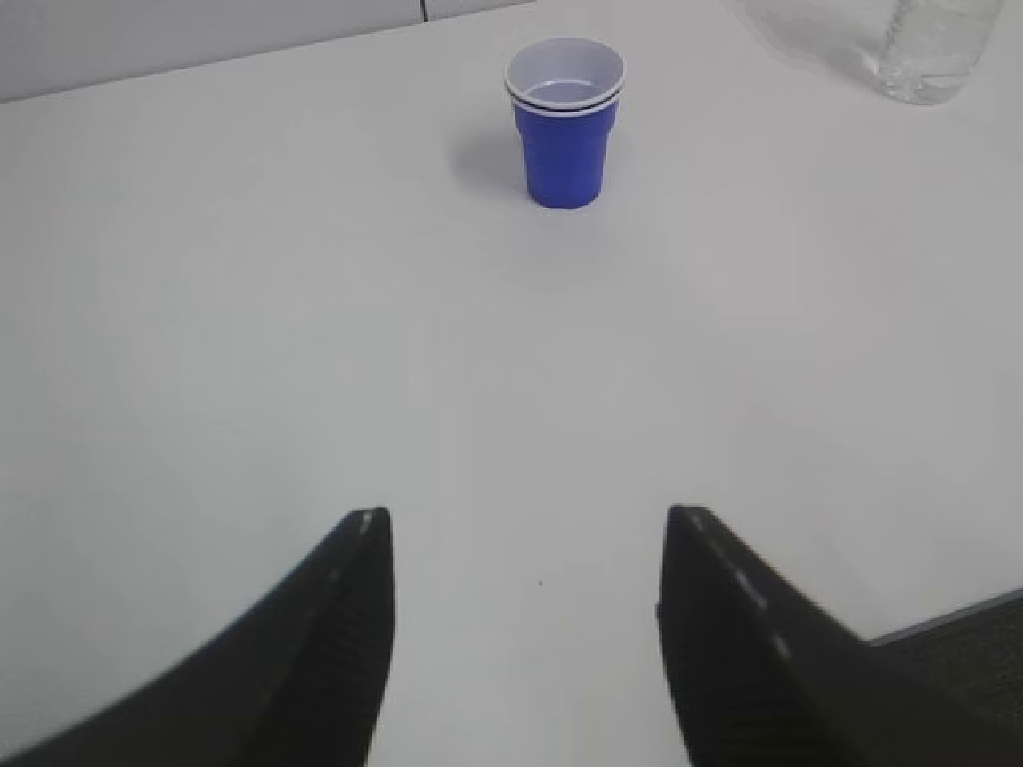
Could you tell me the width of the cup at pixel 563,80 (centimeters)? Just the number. 5.8
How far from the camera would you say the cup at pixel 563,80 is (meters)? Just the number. 0.506
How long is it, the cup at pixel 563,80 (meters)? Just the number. 0.104
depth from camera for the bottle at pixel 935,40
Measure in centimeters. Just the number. 53.9
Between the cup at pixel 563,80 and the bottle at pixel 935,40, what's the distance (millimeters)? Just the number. 260
